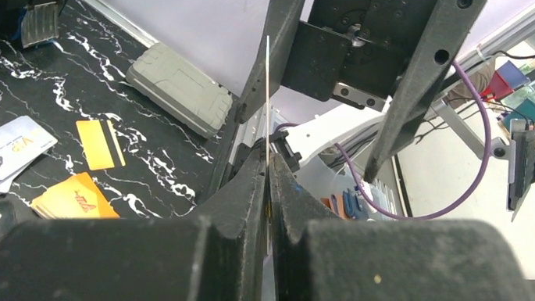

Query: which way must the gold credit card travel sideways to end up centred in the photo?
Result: Right.
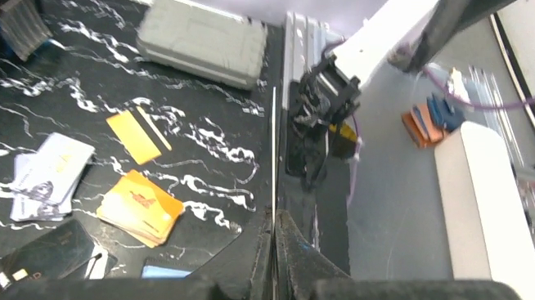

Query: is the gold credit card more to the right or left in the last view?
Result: Left.
